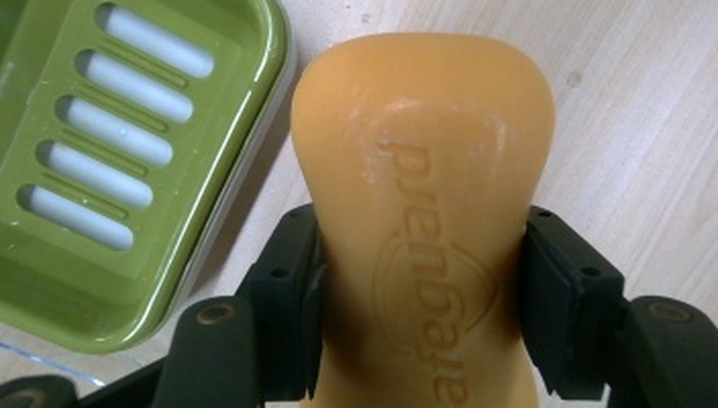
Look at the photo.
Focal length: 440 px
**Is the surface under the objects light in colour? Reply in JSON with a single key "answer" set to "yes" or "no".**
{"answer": "yes"}

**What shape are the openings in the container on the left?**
They are long, narrow slots with rounded ends.

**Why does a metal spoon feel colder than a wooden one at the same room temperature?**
Metal conducts heat away from your hand faster than wood does.

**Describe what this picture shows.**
A black gripper is around an orange bar of soap with raised or pressed lettering, next to a green soap dish on a light wood-patterned surface.

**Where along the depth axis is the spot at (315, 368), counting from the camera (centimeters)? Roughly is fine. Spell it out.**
eight centimetres

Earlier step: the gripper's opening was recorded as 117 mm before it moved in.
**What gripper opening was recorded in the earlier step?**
117 mm

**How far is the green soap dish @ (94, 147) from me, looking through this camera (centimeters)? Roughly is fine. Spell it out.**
sixteen centimetres

